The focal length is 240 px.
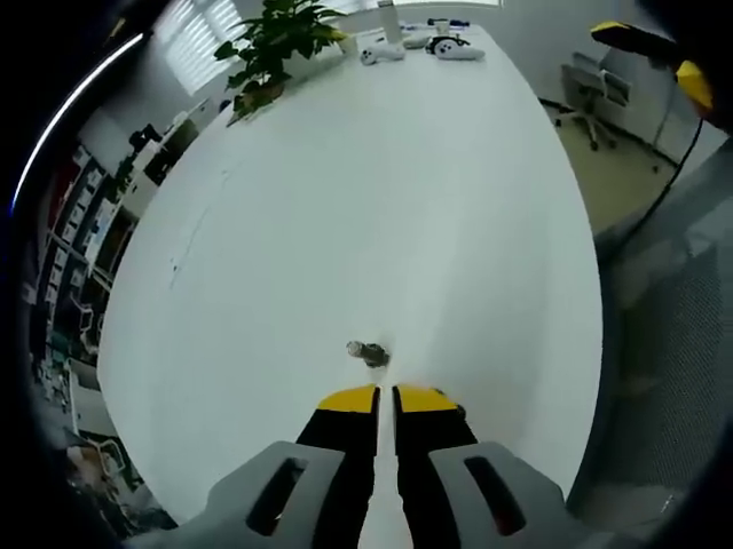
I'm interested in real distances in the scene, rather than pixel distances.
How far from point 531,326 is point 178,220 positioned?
64.3 cm

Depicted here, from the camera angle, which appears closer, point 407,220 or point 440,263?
point 440,263

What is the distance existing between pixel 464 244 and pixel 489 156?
0.454 feet

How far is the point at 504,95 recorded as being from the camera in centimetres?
31.0

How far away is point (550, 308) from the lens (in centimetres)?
17.1

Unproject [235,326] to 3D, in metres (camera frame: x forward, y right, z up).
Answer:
(0.235, -0.166, -0.054)

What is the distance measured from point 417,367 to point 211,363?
0.24 meters

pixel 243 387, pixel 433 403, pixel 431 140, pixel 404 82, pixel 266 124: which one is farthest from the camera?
pixel 266 124

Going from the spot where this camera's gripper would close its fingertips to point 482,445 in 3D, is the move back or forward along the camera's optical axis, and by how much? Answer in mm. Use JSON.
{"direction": "back", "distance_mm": 67}

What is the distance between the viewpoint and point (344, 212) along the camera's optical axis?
260mm

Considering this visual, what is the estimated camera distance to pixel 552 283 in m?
0.18

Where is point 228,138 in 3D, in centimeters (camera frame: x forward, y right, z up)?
(49.8, -43.3, 39.7)

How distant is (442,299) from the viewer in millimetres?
198

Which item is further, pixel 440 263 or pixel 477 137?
pixel 477 137

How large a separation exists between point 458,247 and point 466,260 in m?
0.01

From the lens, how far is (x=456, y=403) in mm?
163

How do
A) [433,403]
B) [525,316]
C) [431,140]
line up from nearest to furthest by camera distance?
[433,403], [525,316], [431,140]

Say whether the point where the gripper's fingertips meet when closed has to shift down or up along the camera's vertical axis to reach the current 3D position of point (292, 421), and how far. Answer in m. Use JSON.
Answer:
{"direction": "down", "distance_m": 0.079}

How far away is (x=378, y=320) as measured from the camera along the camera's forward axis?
0.667 ft

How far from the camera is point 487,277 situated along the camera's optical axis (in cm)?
19.6

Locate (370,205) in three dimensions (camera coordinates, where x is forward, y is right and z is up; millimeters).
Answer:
(255, -12, 80)

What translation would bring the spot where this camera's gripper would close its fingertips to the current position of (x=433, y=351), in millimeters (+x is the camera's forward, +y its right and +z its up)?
(58, 44, -7)

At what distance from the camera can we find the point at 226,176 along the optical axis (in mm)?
386

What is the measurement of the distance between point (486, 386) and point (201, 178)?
67.7 centimetres

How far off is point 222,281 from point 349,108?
37.6cm

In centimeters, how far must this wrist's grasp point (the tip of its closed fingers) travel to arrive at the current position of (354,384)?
7.4

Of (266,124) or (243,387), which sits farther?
(266,124)
